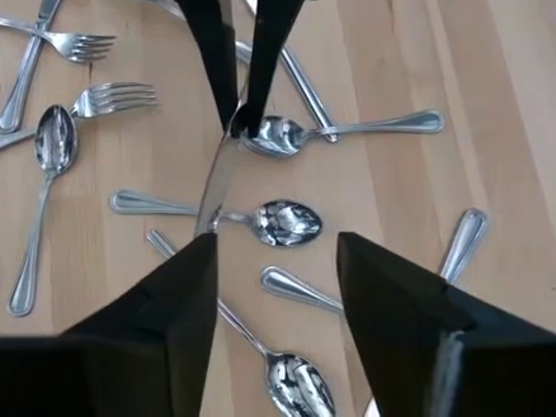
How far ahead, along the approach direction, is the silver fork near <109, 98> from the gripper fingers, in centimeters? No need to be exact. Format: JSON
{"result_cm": 27}

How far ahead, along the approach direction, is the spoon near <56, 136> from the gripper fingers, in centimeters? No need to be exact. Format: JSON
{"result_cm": 25}

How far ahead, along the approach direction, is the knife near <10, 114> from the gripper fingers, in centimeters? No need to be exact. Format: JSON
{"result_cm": 28}

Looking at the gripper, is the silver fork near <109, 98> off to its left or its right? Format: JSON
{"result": "left"}

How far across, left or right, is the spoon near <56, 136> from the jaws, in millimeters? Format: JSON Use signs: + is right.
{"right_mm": -169}

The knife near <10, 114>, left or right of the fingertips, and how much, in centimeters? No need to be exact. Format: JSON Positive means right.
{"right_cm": -22}

